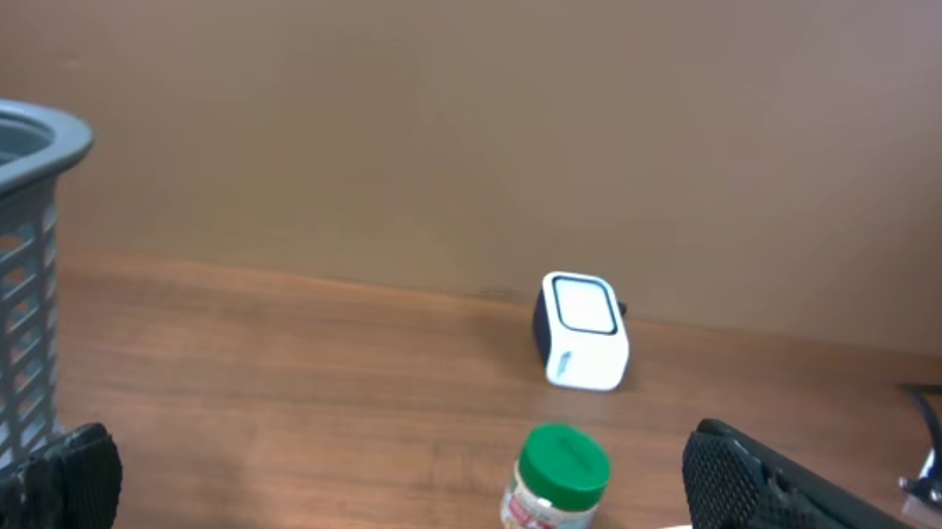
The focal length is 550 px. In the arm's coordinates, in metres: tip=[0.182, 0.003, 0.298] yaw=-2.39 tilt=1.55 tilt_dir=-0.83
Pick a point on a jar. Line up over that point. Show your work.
Jar: pixel (560, 477)
Going straight down, the gripper lands: below the picture
Error right in the picture ≈ 0.153 m
Error up in the picture ≈ 0.210 m
Picture right, in the arm's axes = (cos(yaw), sin(yaw)) = (cos(-2.39), sin(-2.39)) = (-0.731, -0.683)
Picture up, in the arm's axes = (-sin(yaw), cos(yaw)) = (0.683, -0.731)
Move = error right · picture right + error up · picture up = 0.153 · (-0.731, -0.683) + 0.210 · (0.683, -0.731) = (0.032, -0.258) m
New position = tip + move = (0.182, 0.003) + (0.032, -0.258) = (0.214, -0.255) m
Distance to move = √(0.032² + (-0.258)²) = 0.260 m
Lined up to begin with (within 0.02 m)? 0.260 ≥ 0.02, so no
